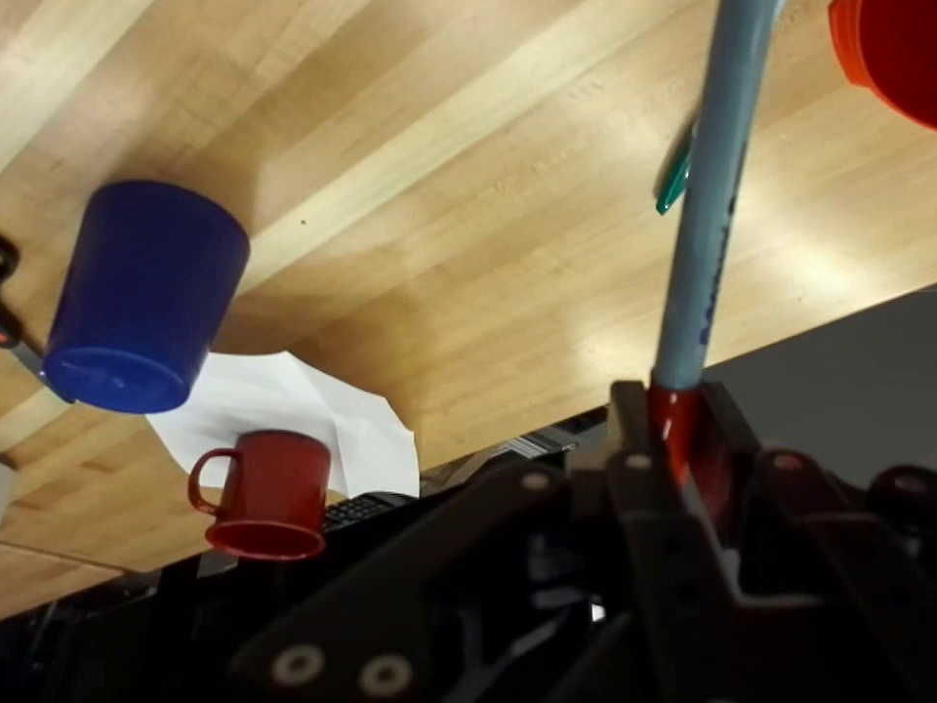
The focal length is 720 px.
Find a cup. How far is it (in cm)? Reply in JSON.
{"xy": [267, 514], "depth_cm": 54.3}
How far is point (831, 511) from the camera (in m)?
0.109
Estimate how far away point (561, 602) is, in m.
0.122
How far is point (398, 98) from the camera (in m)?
0.320
